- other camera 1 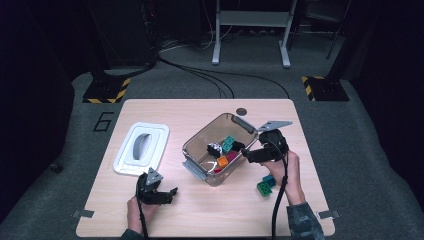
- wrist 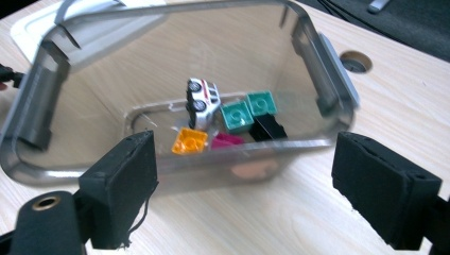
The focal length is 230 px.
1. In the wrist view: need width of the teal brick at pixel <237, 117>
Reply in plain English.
The teal brick at pixel <237, 117> is approximately 0.032 metres in width.
